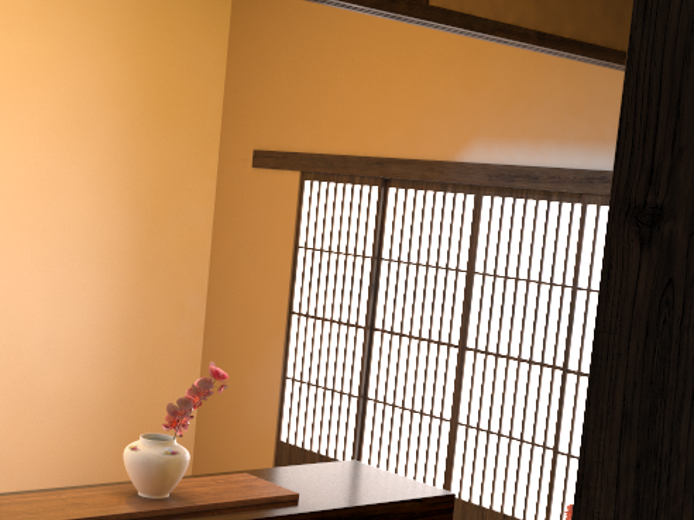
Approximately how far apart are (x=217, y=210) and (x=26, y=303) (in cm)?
138

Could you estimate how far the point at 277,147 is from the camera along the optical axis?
288 inches

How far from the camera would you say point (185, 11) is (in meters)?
7.47

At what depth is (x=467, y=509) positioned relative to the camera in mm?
6172

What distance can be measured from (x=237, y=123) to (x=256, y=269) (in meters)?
0.91

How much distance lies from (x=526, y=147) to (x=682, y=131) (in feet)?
17.0

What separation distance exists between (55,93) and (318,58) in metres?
1.47

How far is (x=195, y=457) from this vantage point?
25.6 feet

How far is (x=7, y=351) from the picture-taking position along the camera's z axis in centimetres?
690

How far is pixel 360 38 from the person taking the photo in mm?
6815

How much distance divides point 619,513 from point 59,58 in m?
6.50

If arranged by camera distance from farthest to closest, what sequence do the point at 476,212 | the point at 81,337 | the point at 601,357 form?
the point at 81,337 > the point at 476,212 > the point at 601,357

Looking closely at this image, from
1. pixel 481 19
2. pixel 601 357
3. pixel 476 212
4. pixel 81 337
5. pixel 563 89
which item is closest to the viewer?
pixel 601 357

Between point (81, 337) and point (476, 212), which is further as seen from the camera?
point (81, 337)

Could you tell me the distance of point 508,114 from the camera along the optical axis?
602cm

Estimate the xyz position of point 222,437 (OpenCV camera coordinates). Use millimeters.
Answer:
(-767, 1092, 7614)

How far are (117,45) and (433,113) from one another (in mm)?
1984

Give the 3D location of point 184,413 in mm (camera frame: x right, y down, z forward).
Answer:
(-467, 440, 3549)

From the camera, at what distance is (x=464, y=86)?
624cm

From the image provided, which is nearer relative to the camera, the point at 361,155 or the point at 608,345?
the point at 608,345

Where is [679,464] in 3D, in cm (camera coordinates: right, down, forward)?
(21, 13, 79)

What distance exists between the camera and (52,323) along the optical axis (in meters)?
7.08
